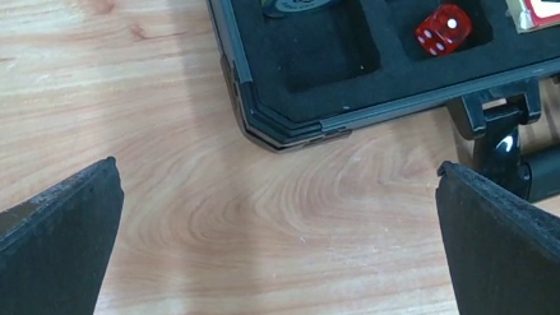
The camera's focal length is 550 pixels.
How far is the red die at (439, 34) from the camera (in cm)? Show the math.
Actual span ~ 2.3 cm
Edge pixels: (423, 48), (464, 14)
Apparent span = sqrt((464 - 423)**2 + (48 - 14)**2) = 53 px
Distance from the camera = focal length * actual span / apparent span = 550 * 2.3 / 53 = 23.9 cm
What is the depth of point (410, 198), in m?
0.27
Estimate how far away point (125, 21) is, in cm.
26.3
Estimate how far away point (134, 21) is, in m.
0.26
